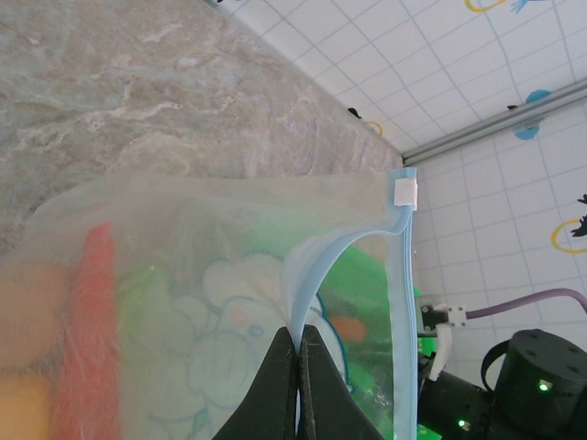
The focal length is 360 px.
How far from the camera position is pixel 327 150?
0.652 m

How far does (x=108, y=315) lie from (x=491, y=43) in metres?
0.733

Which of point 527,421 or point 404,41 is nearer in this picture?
point 527,421

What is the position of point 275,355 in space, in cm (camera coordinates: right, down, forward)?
(-0.4, 2.8, 7.6)

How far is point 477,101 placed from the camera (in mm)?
778

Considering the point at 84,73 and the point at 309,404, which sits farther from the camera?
the point at 84,73

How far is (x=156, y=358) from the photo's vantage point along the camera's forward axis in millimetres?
300

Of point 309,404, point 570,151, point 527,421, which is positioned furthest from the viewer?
point 570,151

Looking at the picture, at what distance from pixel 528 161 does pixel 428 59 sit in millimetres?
331

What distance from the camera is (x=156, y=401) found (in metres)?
0.289

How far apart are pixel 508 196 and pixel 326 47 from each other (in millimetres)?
512

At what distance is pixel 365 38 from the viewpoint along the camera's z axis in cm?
62.8

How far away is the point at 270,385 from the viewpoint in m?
0.065

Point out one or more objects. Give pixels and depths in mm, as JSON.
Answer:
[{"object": "zipper", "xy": [401, 302], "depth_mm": 179}]

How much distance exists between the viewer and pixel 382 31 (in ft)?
2.016

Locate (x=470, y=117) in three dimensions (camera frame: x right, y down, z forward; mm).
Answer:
(416, -242, 831)

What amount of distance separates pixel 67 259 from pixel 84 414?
0.395 ft

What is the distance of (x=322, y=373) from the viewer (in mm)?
68
